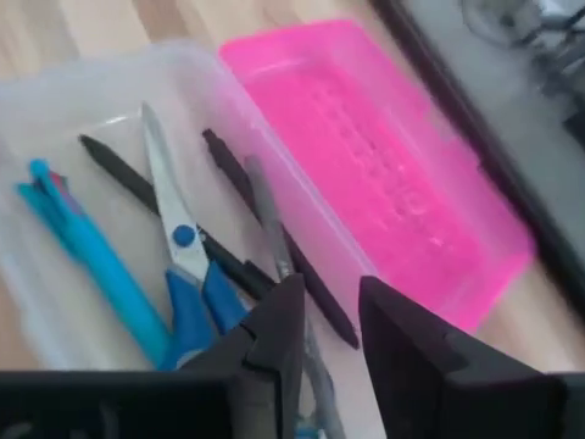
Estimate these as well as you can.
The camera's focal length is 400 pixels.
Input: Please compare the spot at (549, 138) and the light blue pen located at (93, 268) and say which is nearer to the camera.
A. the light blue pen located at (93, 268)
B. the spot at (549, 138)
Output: A. the light blue pen located at (93, 268)
